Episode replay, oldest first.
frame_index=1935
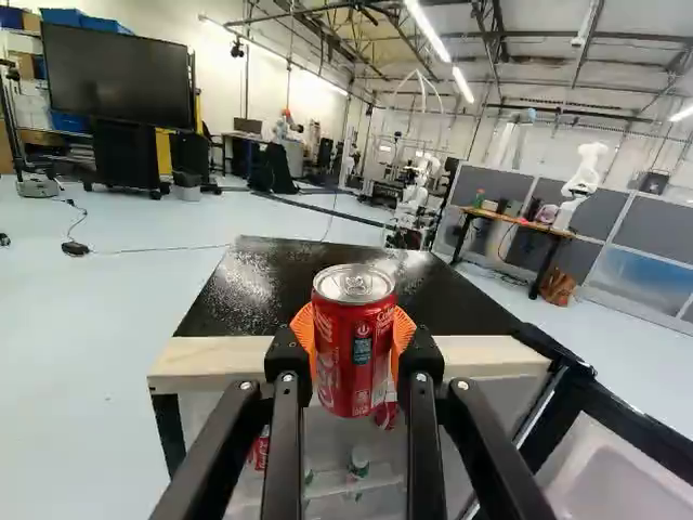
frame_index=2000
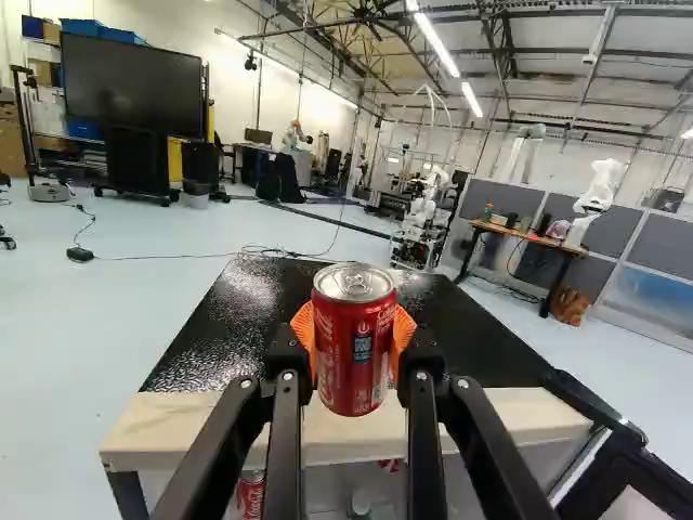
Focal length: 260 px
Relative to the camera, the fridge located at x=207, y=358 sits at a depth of 0.27m.
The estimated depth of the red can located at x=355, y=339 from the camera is 0.15m.
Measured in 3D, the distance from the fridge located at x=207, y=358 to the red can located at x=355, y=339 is 0.20m.
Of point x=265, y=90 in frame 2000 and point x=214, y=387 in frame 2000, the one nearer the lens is point x=214, y=387 in frame 2000.
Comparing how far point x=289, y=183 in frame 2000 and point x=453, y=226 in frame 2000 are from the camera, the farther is point x=289, y=183 in frame 2000.
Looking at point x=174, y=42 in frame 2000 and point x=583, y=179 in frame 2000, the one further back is point x=583, y=179 in frame 2000.
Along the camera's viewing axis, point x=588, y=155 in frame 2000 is 6.13m out.
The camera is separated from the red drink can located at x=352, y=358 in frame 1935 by 0.16m.
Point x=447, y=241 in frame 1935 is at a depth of 3.56m.
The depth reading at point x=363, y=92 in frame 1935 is 7.58m.
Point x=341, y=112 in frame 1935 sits 7.64m from the camera.
